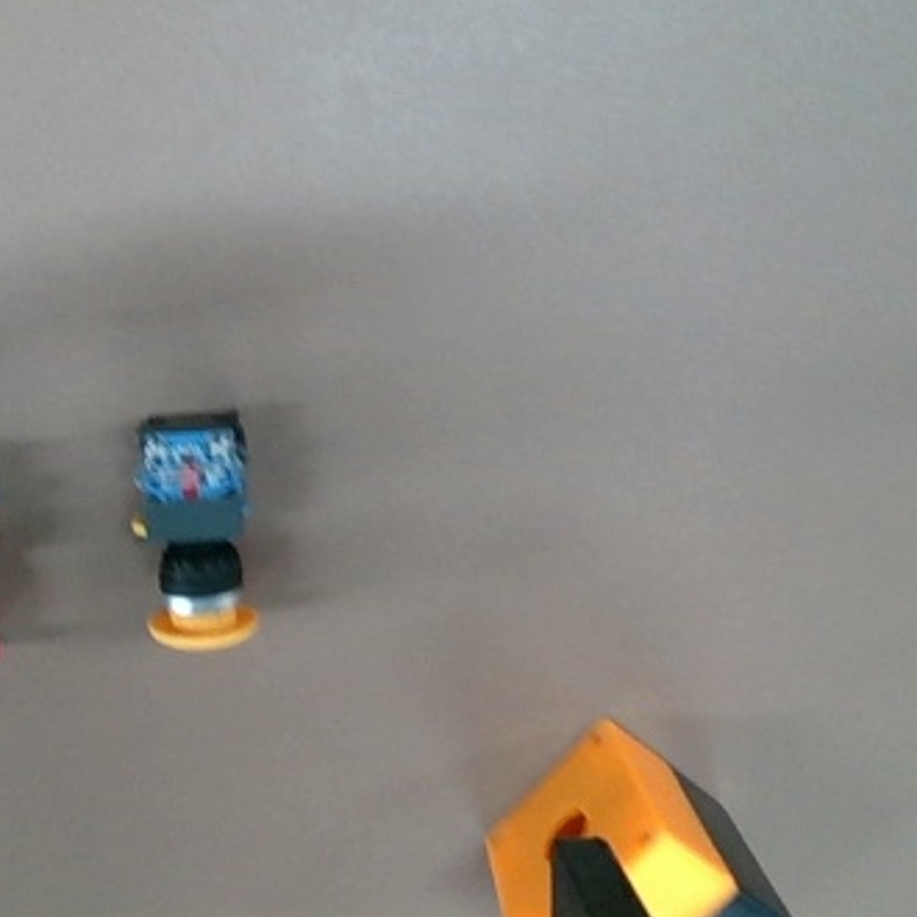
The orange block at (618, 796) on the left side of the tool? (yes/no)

No.

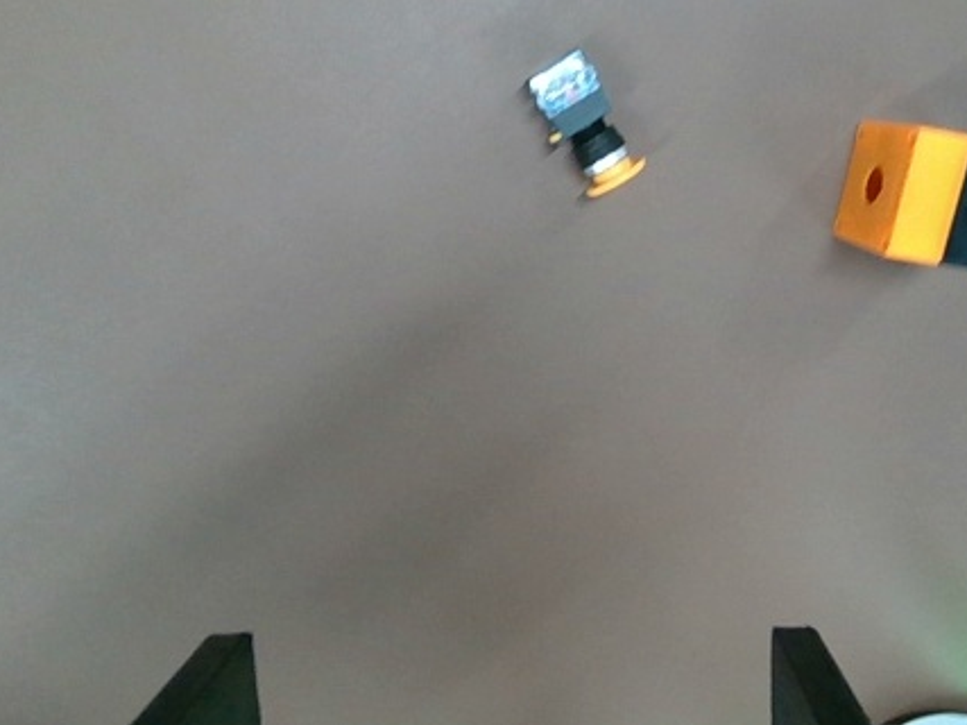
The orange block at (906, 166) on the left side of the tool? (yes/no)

No.

